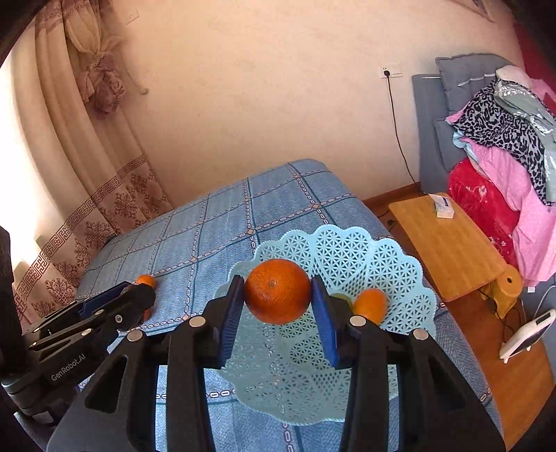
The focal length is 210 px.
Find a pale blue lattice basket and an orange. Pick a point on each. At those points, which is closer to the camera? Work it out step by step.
Pale blue lattice basket: pixel (399, 277), depth ≈ 19.5 cm
Orange: pixel (276, 295), depth ≈ 10.7 cm
Compare the depths: 10.7 < 19.5
Closer: orange
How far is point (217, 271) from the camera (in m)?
0.34
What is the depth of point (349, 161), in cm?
122.4
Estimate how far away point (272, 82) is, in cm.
92.8
